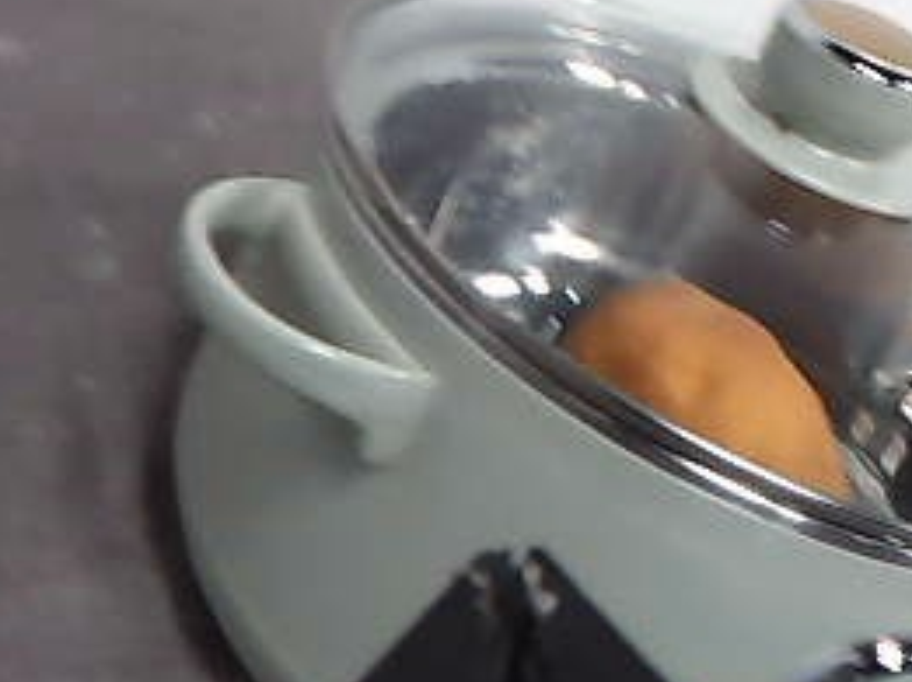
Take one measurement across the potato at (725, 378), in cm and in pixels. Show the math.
Actual size ≈ 7.6 cm
Edges: (598, 302), (841, 448)
Apparent size = √((841 − 598)² + (448 − 302)²) = 283 px
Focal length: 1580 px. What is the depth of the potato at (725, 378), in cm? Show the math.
Depth = focal length × actual size ÷ apparent size = 1580 × 7.6 ÷ 283 = 42.4 cm
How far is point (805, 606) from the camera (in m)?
0.304
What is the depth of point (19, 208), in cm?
53.5
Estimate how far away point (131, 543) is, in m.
0.426
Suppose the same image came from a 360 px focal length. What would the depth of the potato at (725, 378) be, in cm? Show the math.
Depth = focal length × actual size ÷ apparent size = 360 × 7.6 ÷ 283 = 9.7 cm
